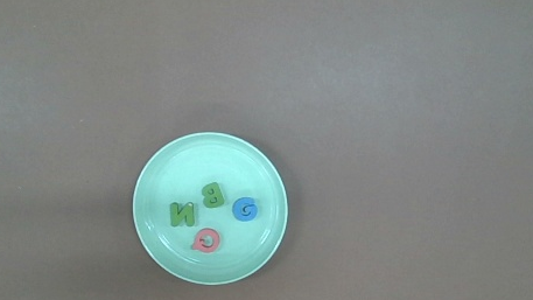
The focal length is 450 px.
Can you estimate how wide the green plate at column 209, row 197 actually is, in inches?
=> 7.8 in
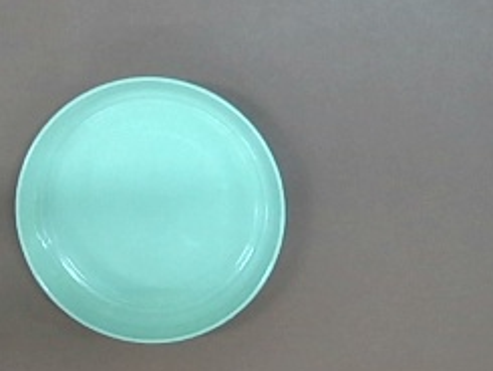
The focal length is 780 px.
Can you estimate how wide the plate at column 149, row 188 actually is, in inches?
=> 7.8 in
